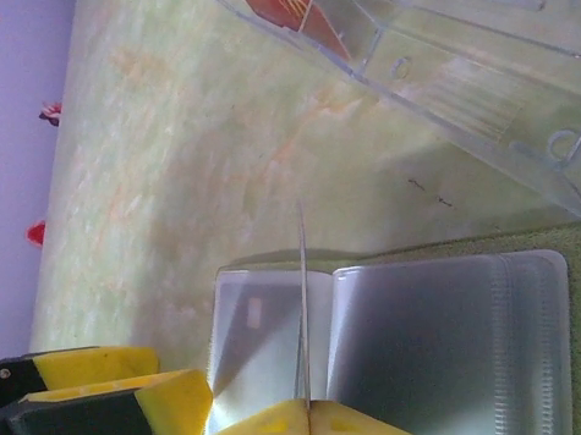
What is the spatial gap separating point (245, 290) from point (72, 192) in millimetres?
373

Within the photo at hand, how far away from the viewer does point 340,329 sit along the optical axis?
5.86 inches

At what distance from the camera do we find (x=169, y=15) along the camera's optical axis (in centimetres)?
34.7

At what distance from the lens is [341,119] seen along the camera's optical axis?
176mm

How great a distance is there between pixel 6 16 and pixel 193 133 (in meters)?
0.57

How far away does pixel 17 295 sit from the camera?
625 mm

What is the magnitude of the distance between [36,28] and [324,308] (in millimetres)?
725

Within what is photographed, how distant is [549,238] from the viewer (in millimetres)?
109

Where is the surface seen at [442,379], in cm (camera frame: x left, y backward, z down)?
(-3.8, -11.7, 4.1)

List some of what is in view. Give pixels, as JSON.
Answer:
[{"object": "clear plastic tray", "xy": [482, 81]}]

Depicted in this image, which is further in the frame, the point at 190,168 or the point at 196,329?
the point at 190,168

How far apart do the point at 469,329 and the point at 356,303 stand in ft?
0.13

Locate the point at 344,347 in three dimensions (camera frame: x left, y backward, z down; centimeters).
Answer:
(-1.7, -14.6, 4.1)

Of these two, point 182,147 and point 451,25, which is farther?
point 182,147

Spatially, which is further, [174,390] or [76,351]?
[76,351]

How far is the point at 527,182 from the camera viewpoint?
11.6cm

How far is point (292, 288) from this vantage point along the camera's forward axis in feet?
0.53

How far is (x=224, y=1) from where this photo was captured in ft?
0.91
